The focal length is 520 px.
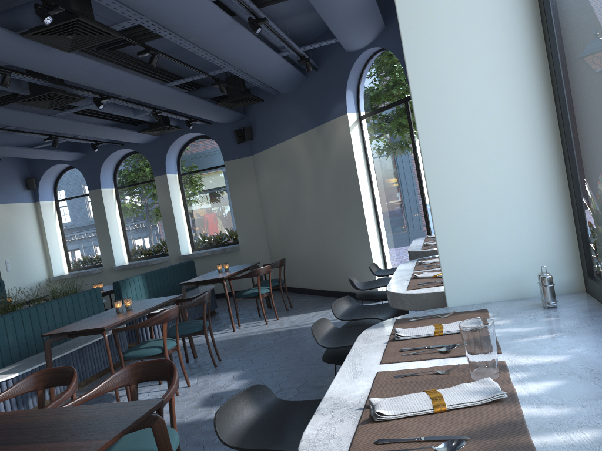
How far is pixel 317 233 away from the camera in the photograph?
27.9ft

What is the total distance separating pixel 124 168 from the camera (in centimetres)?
1148

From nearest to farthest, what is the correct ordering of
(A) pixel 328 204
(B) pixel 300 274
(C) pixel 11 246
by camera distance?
1. (A) pixel 328 204
2. (B) pixel 300 274
3. (C) pixel 11 246

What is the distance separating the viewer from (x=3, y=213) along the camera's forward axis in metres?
10.7

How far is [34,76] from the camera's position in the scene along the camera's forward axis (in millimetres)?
5853

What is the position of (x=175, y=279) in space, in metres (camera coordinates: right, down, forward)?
(-2.04, 0.89, 8.49)

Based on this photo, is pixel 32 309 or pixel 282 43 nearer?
pixel 32 309

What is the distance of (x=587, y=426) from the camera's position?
0.91m

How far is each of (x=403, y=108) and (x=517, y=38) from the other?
4.83m

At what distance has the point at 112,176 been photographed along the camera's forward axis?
453 inches

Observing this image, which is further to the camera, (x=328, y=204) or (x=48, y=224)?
(x=48, y=224)

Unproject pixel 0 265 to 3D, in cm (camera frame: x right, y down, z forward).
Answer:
(-600, 79, 1042)

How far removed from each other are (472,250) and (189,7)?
3714 millimetres

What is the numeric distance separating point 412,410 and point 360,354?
1.66 ft

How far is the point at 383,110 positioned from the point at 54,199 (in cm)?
851

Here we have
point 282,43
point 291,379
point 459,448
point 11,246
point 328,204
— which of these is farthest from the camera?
point 11,246

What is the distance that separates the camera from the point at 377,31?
6241 millimetres

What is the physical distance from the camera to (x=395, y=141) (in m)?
6.80

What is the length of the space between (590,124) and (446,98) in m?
0.53

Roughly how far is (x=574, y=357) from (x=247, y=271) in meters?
9.29

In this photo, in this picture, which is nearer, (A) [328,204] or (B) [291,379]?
(B) [291,379]

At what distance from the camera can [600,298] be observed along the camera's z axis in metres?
1.66

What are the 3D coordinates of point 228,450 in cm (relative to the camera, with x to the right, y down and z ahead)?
(-47, 147, 341)
